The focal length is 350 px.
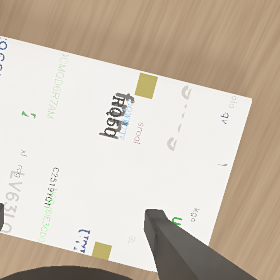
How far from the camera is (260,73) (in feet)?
0.73

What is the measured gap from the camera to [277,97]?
8.95 inches

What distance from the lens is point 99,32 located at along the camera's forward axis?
0.670 ft

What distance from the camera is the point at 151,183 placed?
0.22m

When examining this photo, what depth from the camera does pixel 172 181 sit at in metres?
0.22

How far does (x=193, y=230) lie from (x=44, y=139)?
4.20 inches

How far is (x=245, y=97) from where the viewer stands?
216 mm

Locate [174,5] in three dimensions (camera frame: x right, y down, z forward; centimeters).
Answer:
(2.0, -8.1, 20.7)

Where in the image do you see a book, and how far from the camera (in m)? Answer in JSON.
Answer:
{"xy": [83, 148], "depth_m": 0.209}

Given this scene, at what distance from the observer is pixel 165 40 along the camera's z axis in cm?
21.1

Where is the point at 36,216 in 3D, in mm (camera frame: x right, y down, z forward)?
(-65, 47, 214)

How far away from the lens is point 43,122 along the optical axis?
0.20m
